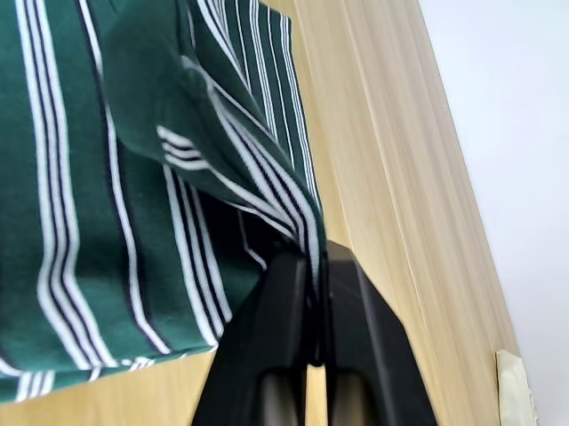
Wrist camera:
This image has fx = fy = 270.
Input: The spot at pixel (544, 177): more than 30 cm from the lens or not?
(A) Yes (B) No
Output: (A) Yes
Input: Where along the depth axis is the spot at pixel (556, 234), counting from the camera?
(A) 26.9 cm (B) 55.9 cm
Output: (B) 55.9 cm
Input: Is it the spot at pixel (116, 93) or the spot at pixel (464, 132) that's farther from the camera?
(A) the spot at pixel (464, 132) (B) the spot at pixel (116, 93)
Output: (A) the spot at pixel (464, 132)
Input: Please report the distance between the lens and the spot at pixel (499, 147).
(A) 62.0 cm (B) 132.4 cm
Output: (A) 62.0 cm
Input: How far from the camera would you say the spot at pixel (69, 366) is?
(A) 3.5 cm (B) 6.3 cm (C) 11.5 cm (D) 21.0 cm
Output: (C) 11.5 cm
Input: Looking at this photo, what's the depth of the spot at pixel (402, 349)?
(A) 2.7 cm (B) 5.7 cm
Output: (B) 5.7 cm
